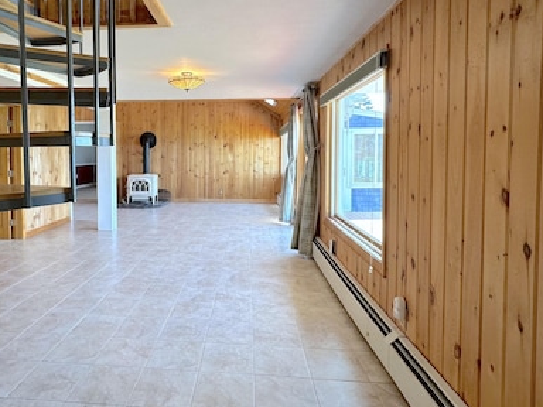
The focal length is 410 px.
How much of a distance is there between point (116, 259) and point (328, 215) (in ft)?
8.20

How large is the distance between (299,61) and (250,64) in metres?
0.45

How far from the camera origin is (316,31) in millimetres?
2829

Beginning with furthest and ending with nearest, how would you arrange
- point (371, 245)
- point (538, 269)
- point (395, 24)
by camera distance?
point (371, 245) > point (395, 24) > point (538, 269)

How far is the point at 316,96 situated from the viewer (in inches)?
196

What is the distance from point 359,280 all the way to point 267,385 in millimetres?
1281

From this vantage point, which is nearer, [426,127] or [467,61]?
[467,61]

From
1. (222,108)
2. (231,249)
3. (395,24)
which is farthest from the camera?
(222,108)

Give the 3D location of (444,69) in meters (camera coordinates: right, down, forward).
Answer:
(0.74, -0.59, 1.86)

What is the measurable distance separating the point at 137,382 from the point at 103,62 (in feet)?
5.60

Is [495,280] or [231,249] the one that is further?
[231,249]

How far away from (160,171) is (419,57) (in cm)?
864

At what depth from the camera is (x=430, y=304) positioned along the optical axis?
208cm

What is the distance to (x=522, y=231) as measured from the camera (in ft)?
4.56

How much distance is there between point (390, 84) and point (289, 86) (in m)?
2.89

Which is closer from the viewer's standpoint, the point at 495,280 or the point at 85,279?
the point at 495,280

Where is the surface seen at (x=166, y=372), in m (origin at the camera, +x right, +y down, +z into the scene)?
(-0.61, 0.95, 2.34)

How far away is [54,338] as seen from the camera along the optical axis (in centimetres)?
265

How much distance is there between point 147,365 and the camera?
240 cm

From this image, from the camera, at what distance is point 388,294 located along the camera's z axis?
8.84ft

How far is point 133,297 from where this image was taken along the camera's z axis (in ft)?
11.4

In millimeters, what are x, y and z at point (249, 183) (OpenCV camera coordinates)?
(-584, -531, 10084)

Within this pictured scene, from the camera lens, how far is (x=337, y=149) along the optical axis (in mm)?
4582
